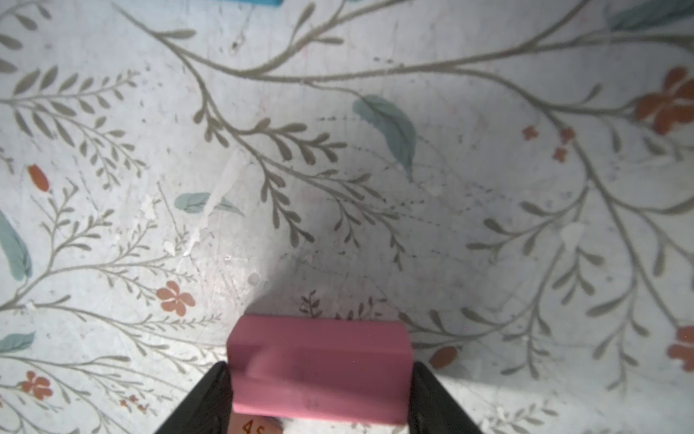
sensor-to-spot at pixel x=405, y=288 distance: 9.7cm
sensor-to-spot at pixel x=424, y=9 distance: 7.7cm
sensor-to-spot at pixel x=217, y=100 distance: 8.2cm
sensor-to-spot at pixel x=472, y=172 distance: 8.7cm
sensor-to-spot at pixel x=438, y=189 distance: 8.8cm
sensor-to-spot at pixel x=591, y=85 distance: 8.1cm
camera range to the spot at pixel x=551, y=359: 10.2cm
